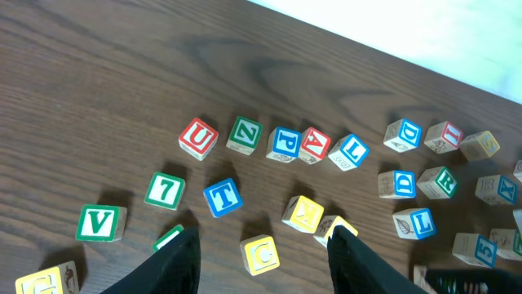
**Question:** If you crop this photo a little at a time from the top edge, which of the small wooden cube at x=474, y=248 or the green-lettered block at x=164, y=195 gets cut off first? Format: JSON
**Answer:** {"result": "the green-lettered block"}

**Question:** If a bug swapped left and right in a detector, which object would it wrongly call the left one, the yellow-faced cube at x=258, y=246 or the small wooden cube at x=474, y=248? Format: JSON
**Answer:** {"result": "the small wooden cube"}

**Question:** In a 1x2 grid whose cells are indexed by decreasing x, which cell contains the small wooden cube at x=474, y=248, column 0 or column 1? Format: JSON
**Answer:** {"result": "column 0"}

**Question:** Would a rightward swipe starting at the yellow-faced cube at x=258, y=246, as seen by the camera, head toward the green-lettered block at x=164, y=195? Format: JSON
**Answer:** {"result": "no"}

